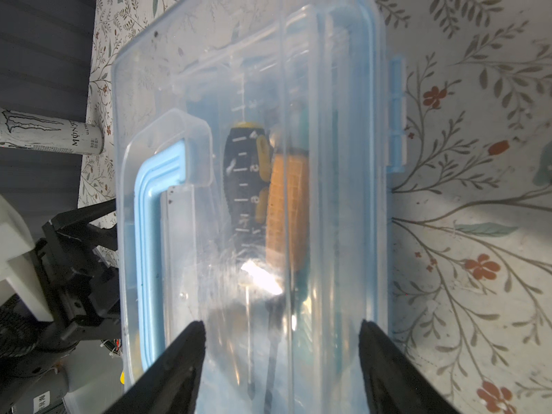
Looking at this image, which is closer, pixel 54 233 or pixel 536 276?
pixel 536 276

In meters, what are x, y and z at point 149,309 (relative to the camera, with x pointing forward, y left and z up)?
(0.126, 0.067, -0.051)

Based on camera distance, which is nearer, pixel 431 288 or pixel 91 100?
pixel 431 288

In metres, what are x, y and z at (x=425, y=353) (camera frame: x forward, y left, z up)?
(0.161, -0.104, -0.096)

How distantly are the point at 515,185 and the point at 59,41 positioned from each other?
73.6 centimetres

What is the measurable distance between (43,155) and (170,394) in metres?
0.676

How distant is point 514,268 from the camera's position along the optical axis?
0.132m

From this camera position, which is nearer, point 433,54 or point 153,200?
point 153,200

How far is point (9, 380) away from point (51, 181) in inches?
19.58

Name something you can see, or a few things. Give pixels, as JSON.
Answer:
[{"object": "orange-handled screwdriver", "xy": [286, 200]}, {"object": "yellow-black utility knife", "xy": [247, 171]}]

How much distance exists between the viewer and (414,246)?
16.1cm

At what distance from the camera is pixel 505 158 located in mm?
131

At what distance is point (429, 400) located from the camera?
0.057 m

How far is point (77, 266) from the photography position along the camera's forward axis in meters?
0.208

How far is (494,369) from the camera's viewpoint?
0.140m

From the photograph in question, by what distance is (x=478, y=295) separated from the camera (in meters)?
0.142

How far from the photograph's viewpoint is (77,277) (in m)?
0.205

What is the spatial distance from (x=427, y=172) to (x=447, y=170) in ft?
0.037
